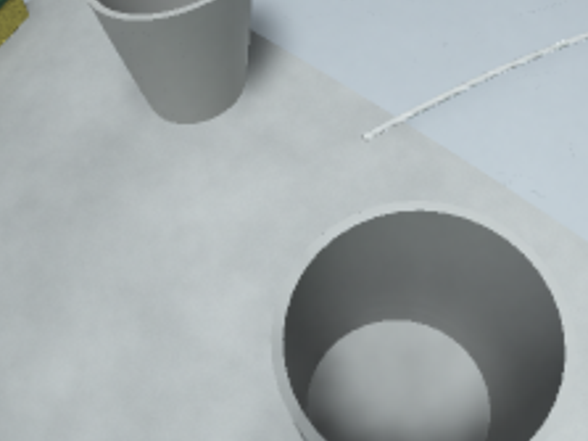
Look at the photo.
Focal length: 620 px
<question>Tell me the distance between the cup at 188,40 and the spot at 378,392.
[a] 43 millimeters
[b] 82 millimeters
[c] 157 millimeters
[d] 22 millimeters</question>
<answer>[c]</answer>
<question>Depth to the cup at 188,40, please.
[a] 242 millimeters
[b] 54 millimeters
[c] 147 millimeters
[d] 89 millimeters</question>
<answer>[a]</answer>
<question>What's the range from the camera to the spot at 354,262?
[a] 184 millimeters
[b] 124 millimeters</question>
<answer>[a]</answer>
